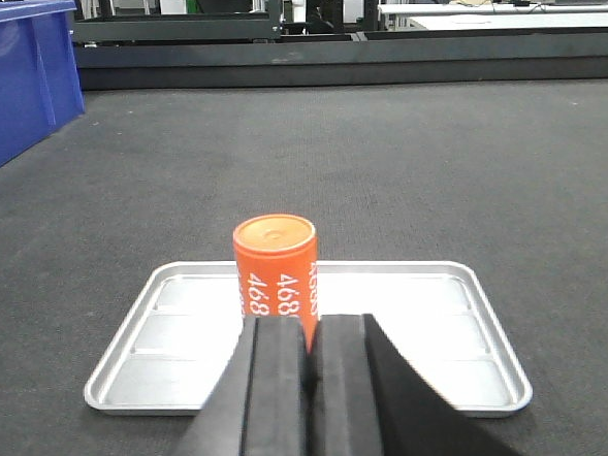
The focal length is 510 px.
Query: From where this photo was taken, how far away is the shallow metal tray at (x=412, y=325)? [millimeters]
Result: 334
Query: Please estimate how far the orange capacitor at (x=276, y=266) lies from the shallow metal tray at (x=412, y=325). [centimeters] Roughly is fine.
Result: 12
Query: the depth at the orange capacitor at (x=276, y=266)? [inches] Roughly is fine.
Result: 11
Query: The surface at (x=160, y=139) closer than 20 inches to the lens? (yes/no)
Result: No.
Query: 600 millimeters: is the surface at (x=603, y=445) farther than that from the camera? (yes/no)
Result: No.
